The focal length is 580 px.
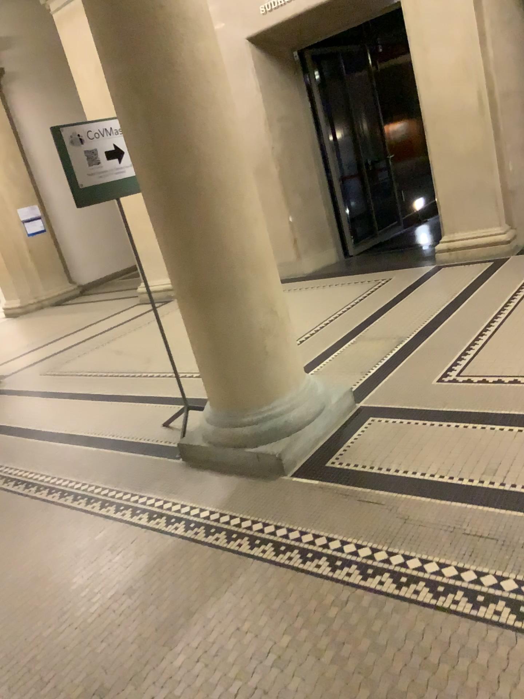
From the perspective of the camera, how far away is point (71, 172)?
2.98 metres

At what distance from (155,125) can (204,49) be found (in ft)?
1.25

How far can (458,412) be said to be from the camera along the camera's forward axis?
112 inches

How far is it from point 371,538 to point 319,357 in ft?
6.85

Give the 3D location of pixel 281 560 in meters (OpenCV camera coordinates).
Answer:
(0.08, 0.81, 2.16)

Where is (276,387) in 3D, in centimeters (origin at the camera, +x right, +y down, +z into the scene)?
(7, 23, 290)

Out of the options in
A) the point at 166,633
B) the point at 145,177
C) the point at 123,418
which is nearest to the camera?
the point at 166,633

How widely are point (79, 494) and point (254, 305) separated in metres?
1.41

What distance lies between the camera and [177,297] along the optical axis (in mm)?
2826

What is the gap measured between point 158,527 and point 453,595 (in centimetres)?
133

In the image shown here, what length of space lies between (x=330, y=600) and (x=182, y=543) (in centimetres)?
77

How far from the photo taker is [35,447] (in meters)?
3.96

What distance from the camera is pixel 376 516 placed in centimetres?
226

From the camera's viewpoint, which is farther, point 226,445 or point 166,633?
point 226,445

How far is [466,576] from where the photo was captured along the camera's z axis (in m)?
1.84

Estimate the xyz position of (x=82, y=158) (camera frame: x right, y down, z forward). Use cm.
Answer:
(-92, -95, 301)

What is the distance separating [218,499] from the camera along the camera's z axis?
268 centimetres

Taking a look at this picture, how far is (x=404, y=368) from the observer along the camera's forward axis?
140 inches

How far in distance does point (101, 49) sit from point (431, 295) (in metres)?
3.37

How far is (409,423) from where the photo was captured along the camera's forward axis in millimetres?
2883

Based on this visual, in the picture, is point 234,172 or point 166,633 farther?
point 234,172

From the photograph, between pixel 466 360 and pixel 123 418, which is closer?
pixel 466 360

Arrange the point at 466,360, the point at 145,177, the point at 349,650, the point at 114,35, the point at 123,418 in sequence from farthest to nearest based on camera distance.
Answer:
the point at 123,418
the point at 466,360
the point at 145,177
the point at 114,35
the point at 349,650
